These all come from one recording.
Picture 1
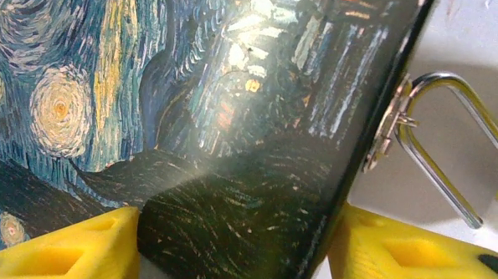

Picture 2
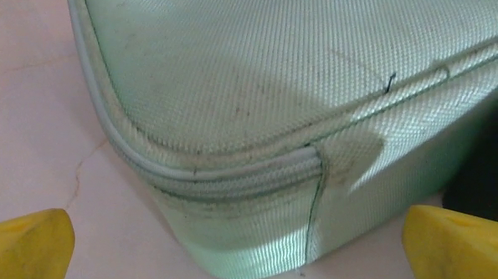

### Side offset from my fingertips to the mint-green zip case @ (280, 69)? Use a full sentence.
For the fingers to line up with the mint-green zip case @ (280, 69), the hand should shift 1.4 cm to the right.

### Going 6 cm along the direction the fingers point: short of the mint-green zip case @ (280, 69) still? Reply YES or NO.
NO

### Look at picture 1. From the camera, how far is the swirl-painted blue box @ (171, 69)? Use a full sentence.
The swirl-painted blue box @ (171, 69) lies at roughly 8.5 cm from the camera.

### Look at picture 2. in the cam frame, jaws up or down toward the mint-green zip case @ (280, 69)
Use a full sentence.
For the jaws to point directly at the mint-green zip case @ (280, 69), the camera frame direction is up.

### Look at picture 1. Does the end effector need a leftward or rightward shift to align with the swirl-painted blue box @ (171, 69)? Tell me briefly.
The swirl-painted blue box @ (171, 69) lies to the gripper's left.

